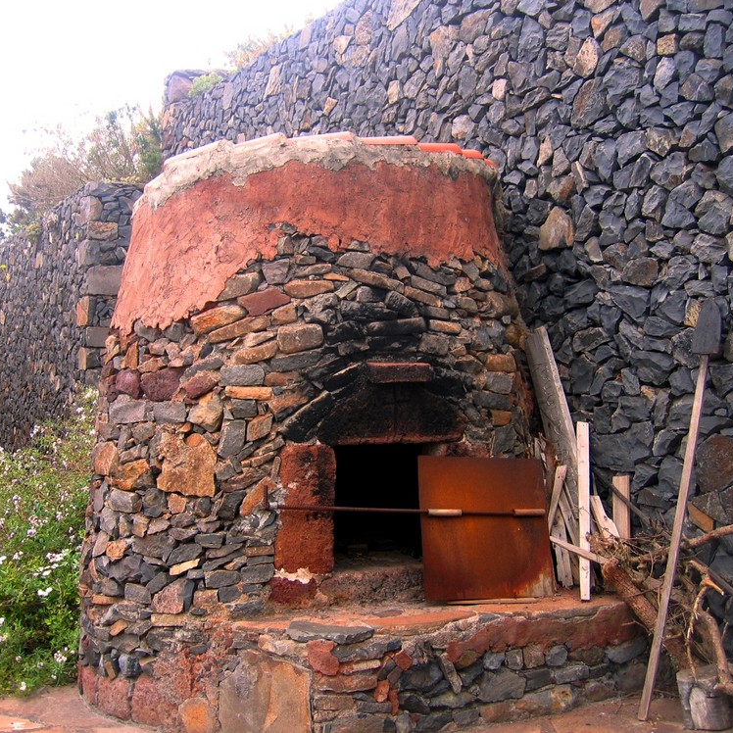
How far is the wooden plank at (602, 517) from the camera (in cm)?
485.5
